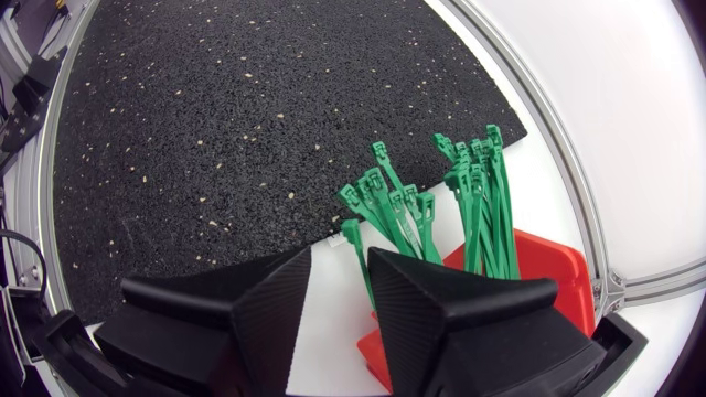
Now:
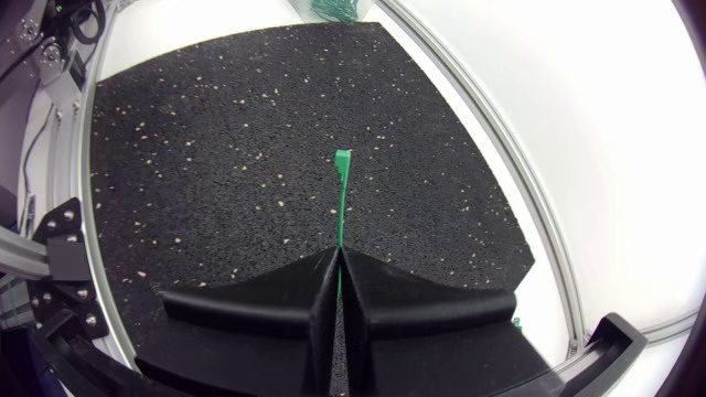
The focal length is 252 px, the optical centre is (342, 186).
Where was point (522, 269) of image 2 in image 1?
[508, 131]
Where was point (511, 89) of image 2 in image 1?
out of view
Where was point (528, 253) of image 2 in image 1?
[516, 119]
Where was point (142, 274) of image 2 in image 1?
[88, 84]
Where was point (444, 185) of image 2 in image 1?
[385, 22]
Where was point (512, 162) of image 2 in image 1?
[487, 40]
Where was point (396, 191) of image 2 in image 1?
[323, 15]
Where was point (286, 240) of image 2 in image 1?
[201, 40]
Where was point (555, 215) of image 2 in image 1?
[550, 100]
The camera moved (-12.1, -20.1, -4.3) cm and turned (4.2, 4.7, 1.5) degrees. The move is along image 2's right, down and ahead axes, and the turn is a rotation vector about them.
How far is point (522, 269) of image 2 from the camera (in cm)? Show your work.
Same point in image 1: (508, 131)
Lens distortion: too large to triangulate
Depth by eye ≈ 33.8 cm
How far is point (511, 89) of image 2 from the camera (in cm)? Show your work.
Same point in image 1: out of view, so can't triangulate
Depth by eye ≈ 41.2 cm
